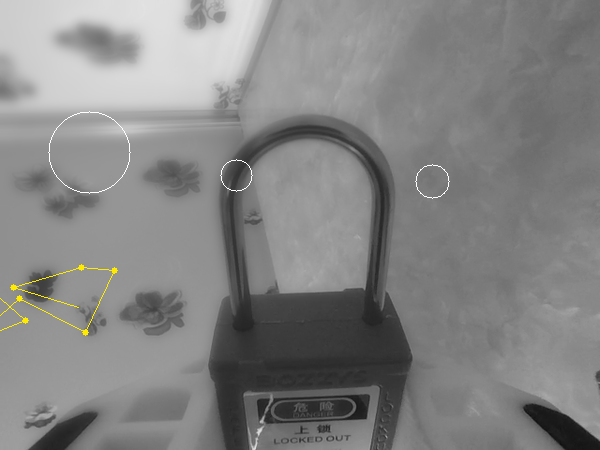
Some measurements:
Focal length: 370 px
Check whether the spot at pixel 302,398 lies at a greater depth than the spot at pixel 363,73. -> No.
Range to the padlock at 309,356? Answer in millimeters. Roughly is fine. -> 73 millimetres.
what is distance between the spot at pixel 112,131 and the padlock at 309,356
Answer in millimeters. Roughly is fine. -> 794 millimetres.
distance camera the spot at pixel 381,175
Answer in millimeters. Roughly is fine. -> 71 millimetres.
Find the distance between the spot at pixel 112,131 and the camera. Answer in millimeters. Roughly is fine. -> 733 millimetres.
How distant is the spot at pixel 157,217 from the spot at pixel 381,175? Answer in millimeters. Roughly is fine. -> 729 millimetres.
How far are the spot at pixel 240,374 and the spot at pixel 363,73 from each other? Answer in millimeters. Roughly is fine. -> 353 millimetres.
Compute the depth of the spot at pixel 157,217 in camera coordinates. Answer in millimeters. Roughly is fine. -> 732 millimetres.
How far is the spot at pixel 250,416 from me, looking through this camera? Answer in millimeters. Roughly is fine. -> 77 millimetres.
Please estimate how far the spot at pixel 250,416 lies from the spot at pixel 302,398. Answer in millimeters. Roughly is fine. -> 12 millimetres.
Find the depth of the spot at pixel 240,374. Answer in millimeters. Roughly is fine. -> 72 millimetres.
